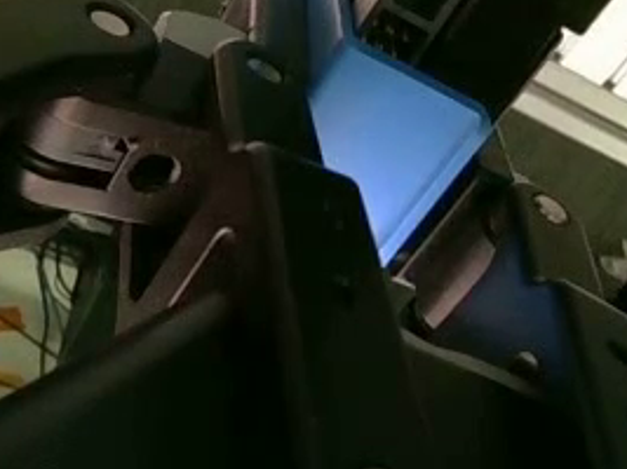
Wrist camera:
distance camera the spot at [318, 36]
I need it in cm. 13.7cm
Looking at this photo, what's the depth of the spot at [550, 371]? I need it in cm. 10.2cm
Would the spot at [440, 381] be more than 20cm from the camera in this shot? No
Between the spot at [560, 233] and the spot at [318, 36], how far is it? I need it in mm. 45mm
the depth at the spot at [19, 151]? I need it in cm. 10.5cm
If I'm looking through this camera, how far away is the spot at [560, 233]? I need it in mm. 124mm
